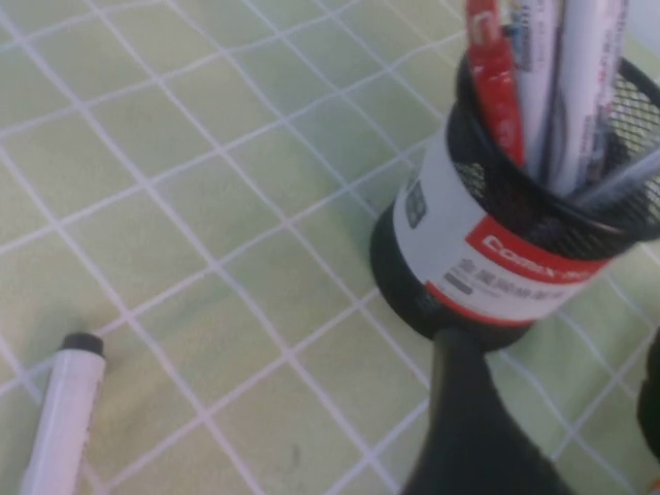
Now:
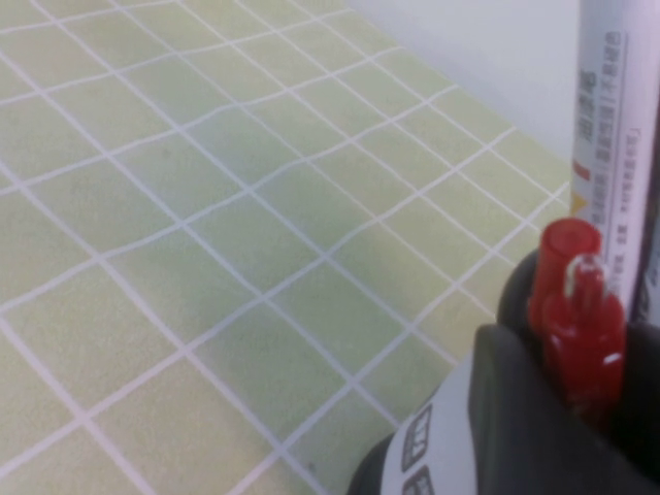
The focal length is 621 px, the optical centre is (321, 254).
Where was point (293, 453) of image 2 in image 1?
[356, 191]
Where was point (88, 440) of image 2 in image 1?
[224, 163]
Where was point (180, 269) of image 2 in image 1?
[283, 66]
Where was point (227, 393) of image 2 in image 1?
[313, 150]
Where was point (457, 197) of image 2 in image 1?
hidden
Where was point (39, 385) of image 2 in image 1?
[192, 126]
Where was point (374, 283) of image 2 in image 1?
[428, 93]
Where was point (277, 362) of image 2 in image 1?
[349, 136]
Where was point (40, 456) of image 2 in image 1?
[195, 166]
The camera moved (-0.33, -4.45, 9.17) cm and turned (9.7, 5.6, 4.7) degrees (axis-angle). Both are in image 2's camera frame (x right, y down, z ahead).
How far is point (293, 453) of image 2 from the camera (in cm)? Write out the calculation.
In image 1: (356, 191)
Lens distortion: small
Corrected for the turn = (356, 191) rotated by (-9.7, -5.6, -4.7) degrees = (294, 296)
Disparity in y = 296 - 453 = -157 px
Pixels from centre = 296 - 254 = 42 px
Depth = (focal length * move down - pixels from centre * move ahead) / disparity = (621 * (-4.45) - 42 * 9.17) / (-157) = (-2763.45 - 385.14) / (-157) = -3148.59 / (-157) = 20.1 cm
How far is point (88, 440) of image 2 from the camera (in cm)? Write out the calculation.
In image 1: (224, 163)
Lens distortion: small
Corrected for the turn = (224, 163) rotated by (-9.7, -5.6, -4.7) degrees = (159, 279)
Disparity in y = 279 - 440 = -161 px
Pixels from centre = 279 - 254 = 25 px
Depth = (focal length * move down - pixels from centre * move ahead) / disparity = (621 * (-4.45) - 25 * 9.17) / (-161) = (-2763.45 - 229.25) / (-161) = -2992.7 / (-161) = 18.6 cm
